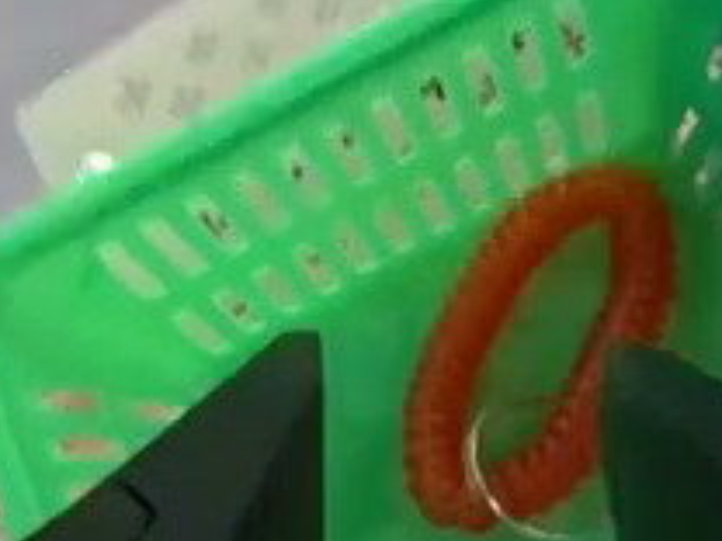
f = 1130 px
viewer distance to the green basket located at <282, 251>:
17.2 centimeters
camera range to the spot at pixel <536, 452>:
17.6 centimeters
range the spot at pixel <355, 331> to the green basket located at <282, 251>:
2.5 centimeters
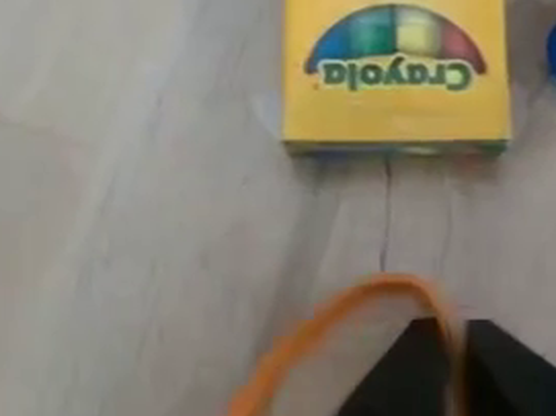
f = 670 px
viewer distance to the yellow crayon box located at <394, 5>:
9.1 centimeters
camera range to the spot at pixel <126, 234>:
9.7 centimeters
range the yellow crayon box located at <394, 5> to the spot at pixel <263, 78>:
2.2 centimeters
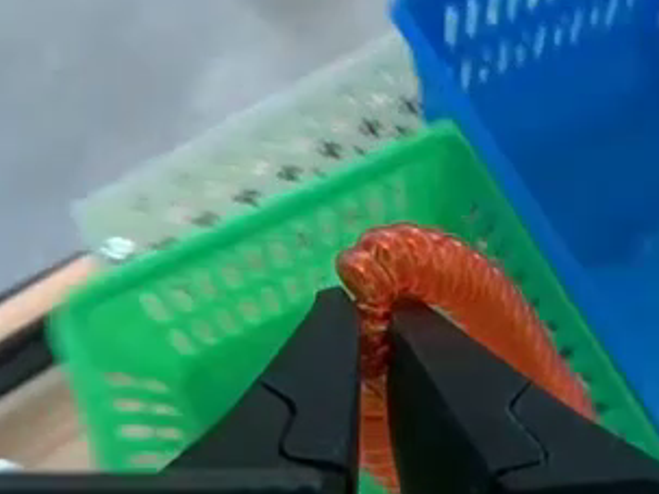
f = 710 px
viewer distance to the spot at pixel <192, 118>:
137.7 centimeters
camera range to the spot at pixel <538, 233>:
16.4 centimeters
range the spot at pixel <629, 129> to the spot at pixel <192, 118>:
122.0 centimeters
